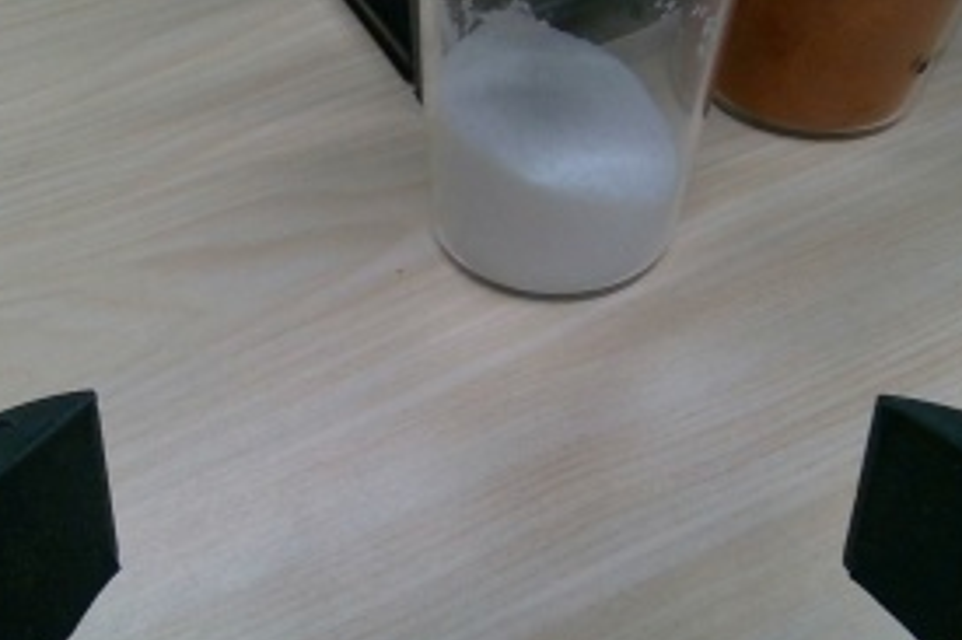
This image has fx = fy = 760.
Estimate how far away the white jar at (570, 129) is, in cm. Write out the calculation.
Physical size ~ 7.2 cm
Endpoints: (432, 129), (697, 129)
Size in the image = 697 - 432 = 265 px
Depth = focal length * physical size / size in the image = 760 * 7.2 / 265 = 20.6 cm
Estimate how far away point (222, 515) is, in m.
0.185
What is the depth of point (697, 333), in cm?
21.1
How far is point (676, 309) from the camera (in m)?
0.216
